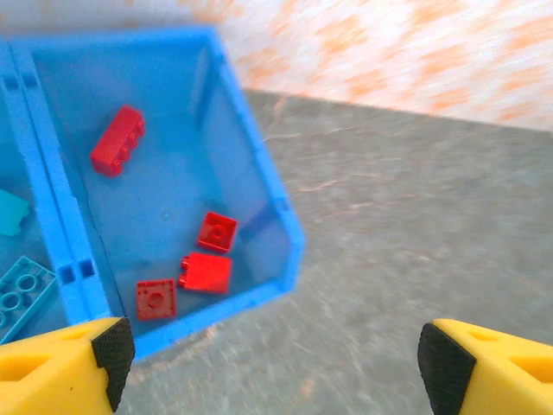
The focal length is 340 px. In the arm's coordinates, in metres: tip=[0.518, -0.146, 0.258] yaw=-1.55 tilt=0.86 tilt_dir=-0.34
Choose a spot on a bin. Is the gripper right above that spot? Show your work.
Bin: at (289, 246)
Where the gripper would land: (186, 330)
Offset right in the picture ≈ 0.066 m
Offset up in the picture ≈ 0.060 m
Picture right, in the arm's axes = (cos(yaw), sin(yaw)) = (cos(-1.55), sin(-1.55)) = (0.021, -1.000)
Picture up, in the arm's axes = (-sin(yaw), cos(yaw)) = (1.000, 0.021)
Move = offset right · picture right + offset up · picture up = 0.066 · (0.021, -1.000) + 0.060 · (1.000, 0.021) = (0.061, -0.065) m
Target = tip + move = (0.518, -0.146) + (0.061, -0.065) = (0.579, -0.211) m
Length of the move = √(0.061² + (-0.065)²) = 0.089 m
Lined up (within 0.02 m)? 0.089 ≥ 0.02, so no
